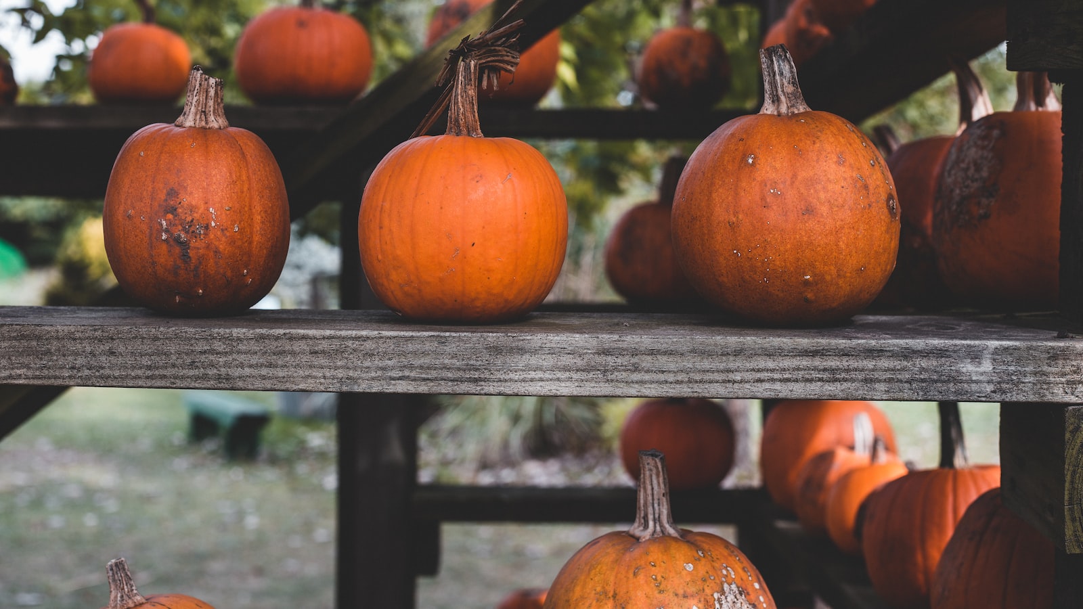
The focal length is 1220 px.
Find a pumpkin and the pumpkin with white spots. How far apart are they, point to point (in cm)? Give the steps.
Pumpkin: at (463, 216), depth ≈ 118.5 cm
Pumpkin with white spots: at (658, 561), depth ≈ 119.5 cm
Difference in the image plane ≈ 38.8 cm
Depth difference = 119.5 − 118.5 = 1.0 cm
Total distance = √(difference in the image plane² + depth difference²) = √(38.8² + 1.0²) = 38.8 cm
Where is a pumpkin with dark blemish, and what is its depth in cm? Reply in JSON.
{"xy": [788, 212], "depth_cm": 116.5}
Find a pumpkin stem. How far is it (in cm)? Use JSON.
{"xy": [653, 500], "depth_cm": 126.5}
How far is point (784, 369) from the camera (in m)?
1.062
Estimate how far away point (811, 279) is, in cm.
116.2
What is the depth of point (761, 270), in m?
1.168
